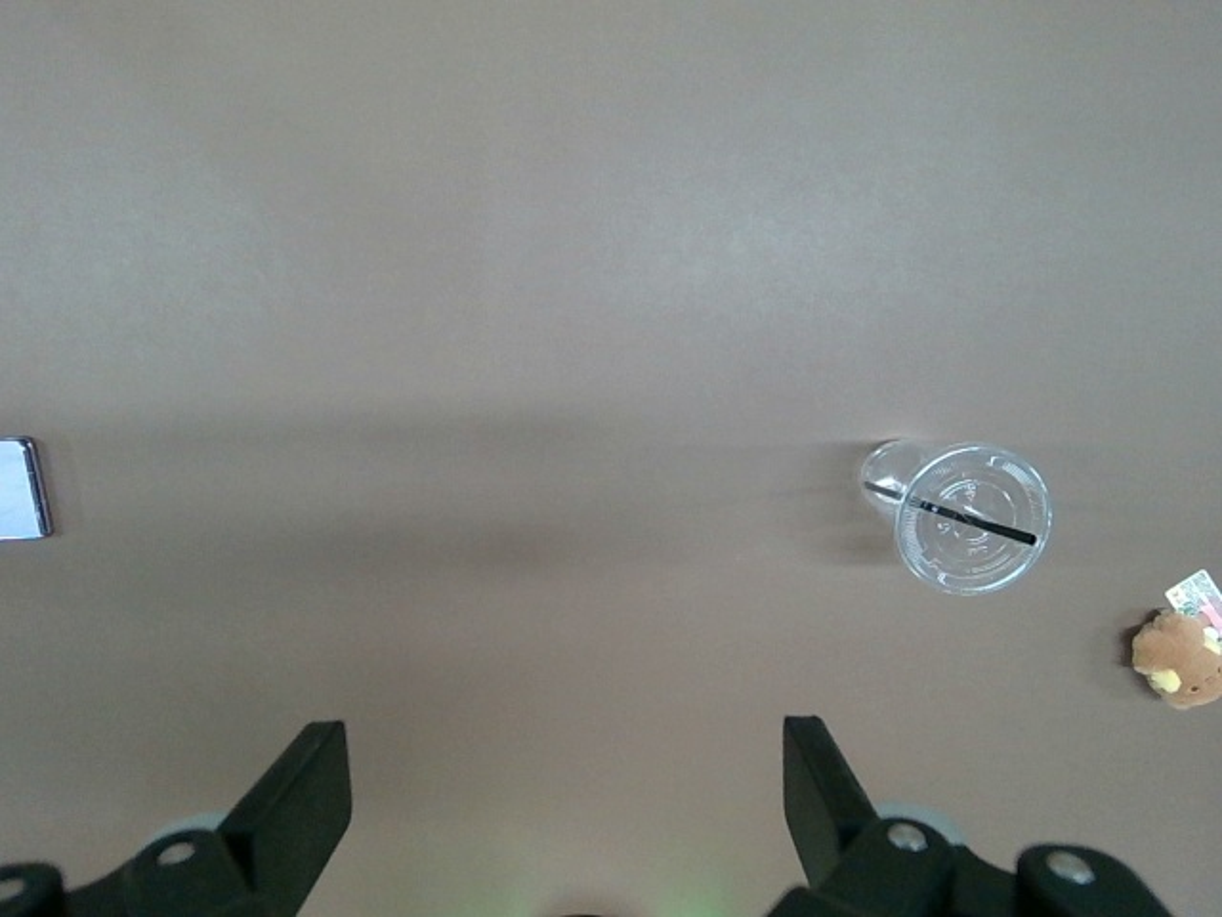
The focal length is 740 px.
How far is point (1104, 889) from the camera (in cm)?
9.1
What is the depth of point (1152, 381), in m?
0.58
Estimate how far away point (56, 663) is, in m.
0.66
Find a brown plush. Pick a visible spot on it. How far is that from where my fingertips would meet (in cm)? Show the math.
Where the fingertips would meet: pixel (567, 730), depth ~ 16.4 cm
Brown plush: pixel (1177, 650), depth ~ 59.4 cm
Forward = object depth - fingertip depth = 59.4 - 16.4 = 43.0 cm
Right of the fingertips ~ 46.6 cm
Down from the fingertips ~ 9.4 cm
Distance = sqrt(forward**2 + right**2 + down**2) = sqrt(43.0**2 + 46.6**2 + 9.4**2) = 64.1 cm
